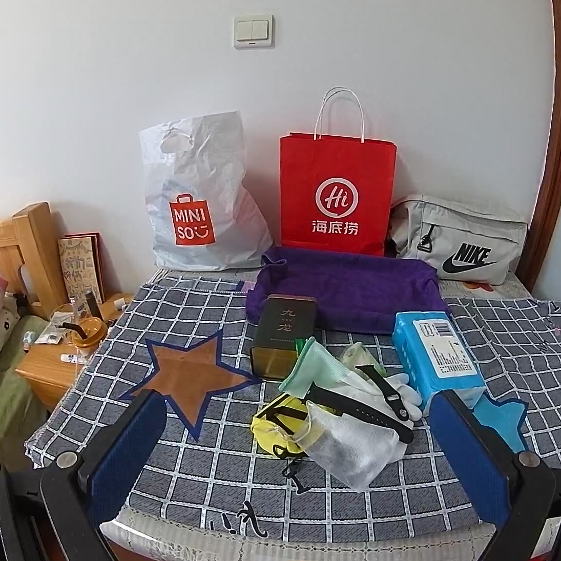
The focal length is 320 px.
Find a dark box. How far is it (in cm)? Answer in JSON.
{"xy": [284, 333], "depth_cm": 41.4}
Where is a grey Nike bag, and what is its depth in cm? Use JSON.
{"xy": [458, 239], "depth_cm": 61.9}
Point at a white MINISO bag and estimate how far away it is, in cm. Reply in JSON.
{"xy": [202, 213], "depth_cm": 54.1}
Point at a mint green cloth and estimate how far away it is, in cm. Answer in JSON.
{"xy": [314, 369], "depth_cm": 35.1}
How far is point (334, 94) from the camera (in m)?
0.58
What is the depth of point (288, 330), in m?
0.42
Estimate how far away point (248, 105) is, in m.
0.60
